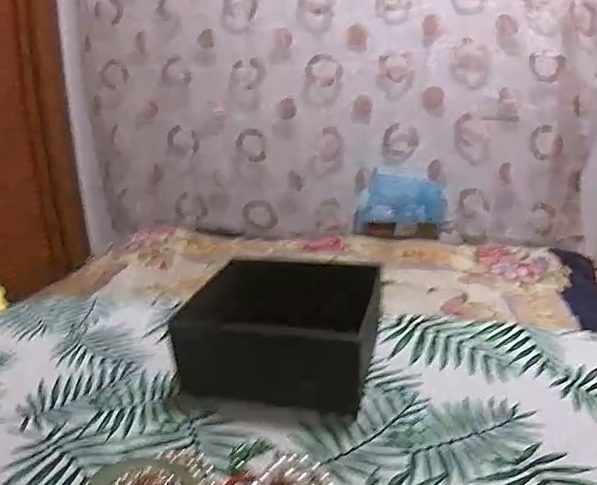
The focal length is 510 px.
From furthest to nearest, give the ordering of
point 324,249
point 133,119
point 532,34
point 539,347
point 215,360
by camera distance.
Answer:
point 133,119, point 532,34, point 324,249, point 539,347, point 215,360

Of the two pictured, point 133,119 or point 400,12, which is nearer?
point 400,12

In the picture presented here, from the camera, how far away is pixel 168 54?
86.20 inches

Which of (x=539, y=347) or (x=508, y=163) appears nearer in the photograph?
(x=539, y=347)

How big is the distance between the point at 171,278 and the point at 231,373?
110.4cm

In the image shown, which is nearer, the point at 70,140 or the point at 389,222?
the point at 389,222

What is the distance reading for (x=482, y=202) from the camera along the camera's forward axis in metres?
2.116

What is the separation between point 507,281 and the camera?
1.306 metres

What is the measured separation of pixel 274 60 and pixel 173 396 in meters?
2.011

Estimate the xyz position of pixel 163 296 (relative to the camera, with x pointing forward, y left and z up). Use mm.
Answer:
(1280, 346, -133)

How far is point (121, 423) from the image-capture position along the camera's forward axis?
308 mm

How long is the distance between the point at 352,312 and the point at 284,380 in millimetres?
115

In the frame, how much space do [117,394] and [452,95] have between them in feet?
6.647

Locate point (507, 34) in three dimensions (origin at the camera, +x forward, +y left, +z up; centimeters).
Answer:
(190.9, -87.9, 91.4)

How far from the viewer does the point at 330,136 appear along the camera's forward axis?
7.206 feet

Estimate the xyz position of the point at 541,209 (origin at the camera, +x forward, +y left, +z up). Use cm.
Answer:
(204.8, -104.8, 19.2)

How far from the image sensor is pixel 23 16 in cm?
124.2

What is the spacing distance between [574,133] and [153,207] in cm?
195.5

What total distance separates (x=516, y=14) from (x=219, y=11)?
125.1 cm

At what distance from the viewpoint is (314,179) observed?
225.4cm

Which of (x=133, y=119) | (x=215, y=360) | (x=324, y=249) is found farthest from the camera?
(x=133, y=119)

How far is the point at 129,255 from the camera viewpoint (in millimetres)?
1453

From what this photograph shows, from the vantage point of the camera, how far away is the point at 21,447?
28.1cm
